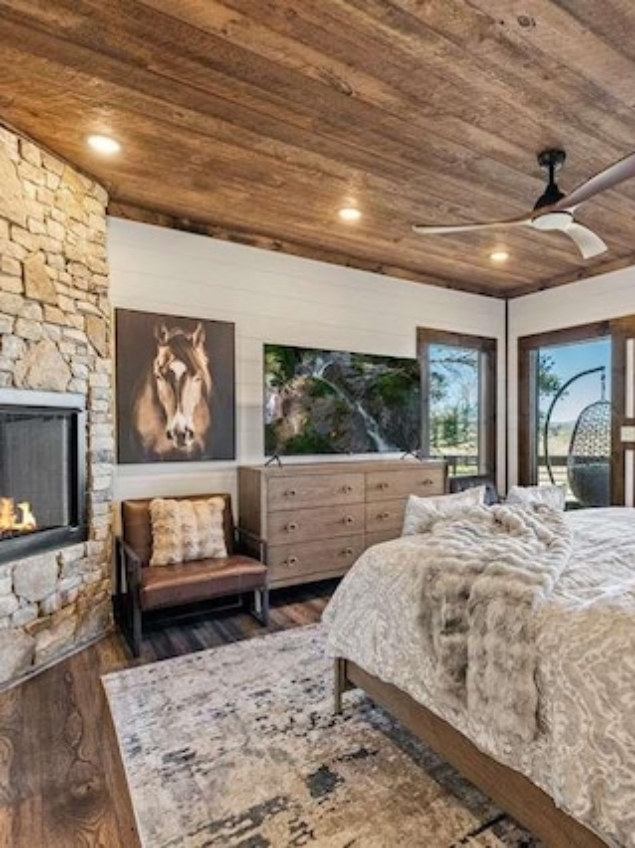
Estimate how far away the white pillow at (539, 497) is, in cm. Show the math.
Opposite edges: (508, 490), (565, 501)
Actual span ≈ 32.6 cm
Apparent span = √((565 − 508)² + (501 − 490)²) = 58 px
Focal length ≈ 570 px
Distance = focal length × actual span ÷ apparent span = 570 × 32.6 ÷ 58 = 320.4 cm
